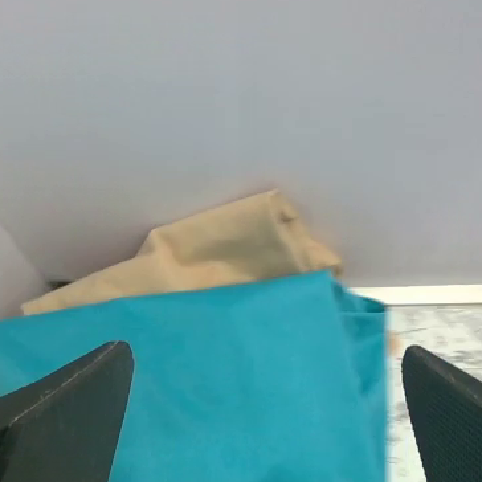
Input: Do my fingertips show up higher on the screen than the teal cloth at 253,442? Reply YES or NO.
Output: YES
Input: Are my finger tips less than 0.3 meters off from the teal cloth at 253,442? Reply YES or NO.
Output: YES
